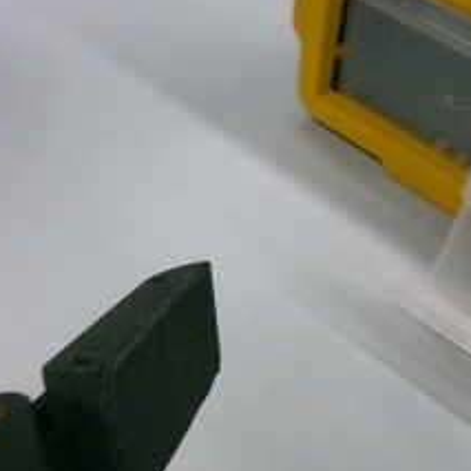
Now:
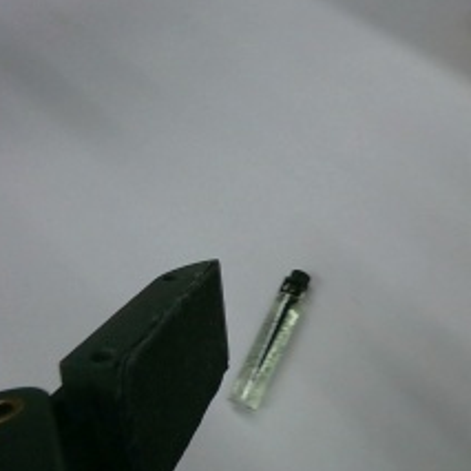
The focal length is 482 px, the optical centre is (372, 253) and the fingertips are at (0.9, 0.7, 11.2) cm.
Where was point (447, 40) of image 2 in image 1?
[268, 136]
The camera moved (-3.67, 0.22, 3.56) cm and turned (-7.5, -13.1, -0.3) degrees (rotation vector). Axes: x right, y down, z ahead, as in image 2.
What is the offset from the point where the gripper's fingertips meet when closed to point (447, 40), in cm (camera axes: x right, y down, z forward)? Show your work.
In image 1: (268, 136)
Lens distortion: small
Corrected for the turn = (268, 136) rotated by (7.5, 13.1, 0.3) degrees = (379, 70)
Disparity in x = 379 − 447 = -68 px
Pixels from centre = 379 − 372 = 7 px
Depth = (focal length × move right − pixels from centre × move ahead) ÷ disparity = (482 × (-3.67) − 7 × 3.56) ÷ (-68) = (-1768.94 − 24.92) ÷ (-68) = -1793.86 ÷ (-68) = 26.4 cm
Right of the camera = (x − centre x) × depth ÷ focal length = (447 − 372) × 26.4 ÷ 482 = 4.1 cm
Down from the camera = (y − centre y) × depth ÷ focal length = (40 − 253) × 26.4 ÷ 482 = -11.7 cm
From the fingertips = (right, down, depth) − fingertips = (4.1, -11.7, 26.4) − (0.9, 0.7, 11.2) = (3.2, -12.4, 15.2) cm
Between the fingers? no
